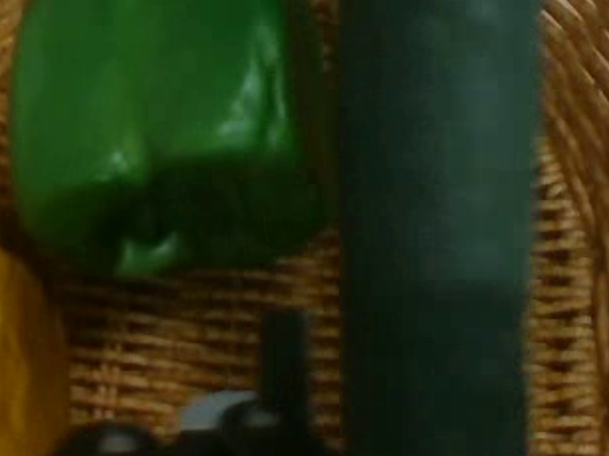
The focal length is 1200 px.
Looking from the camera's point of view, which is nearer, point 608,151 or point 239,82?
point 239,82

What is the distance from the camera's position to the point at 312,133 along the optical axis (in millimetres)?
244

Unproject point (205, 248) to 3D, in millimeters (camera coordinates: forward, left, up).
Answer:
(256, 21, -4)

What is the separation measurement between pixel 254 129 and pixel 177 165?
0.02m

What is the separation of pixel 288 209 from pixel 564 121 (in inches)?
2.96

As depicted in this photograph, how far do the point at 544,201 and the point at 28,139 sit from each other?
12.1cm

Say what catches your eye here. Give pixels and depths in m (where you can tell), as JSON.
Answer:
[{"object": "green pepper", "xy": [169, 86], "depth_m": 0.234}, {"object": "cucumber", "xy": [445, 133]}]

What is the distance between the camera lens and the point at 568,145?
0.28 metres

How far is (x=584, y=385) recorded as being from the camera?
267 millimetres

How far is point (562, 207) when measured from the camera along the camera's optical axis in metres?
0.28

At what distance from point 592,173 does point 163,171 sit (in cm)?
10.5

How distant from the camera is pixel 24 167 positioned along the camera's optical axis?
9.28 inches

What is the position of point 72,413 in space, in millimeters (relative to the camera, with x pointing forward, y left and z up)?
(276, 53, -42)

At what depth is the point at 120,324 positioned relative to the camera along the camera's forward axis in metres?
0.28

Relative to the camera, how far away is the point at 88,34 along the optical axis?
0.24 m

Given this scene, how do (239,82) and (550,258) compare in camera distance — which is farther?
(550,258)

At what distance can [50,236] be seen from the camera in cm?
24.3
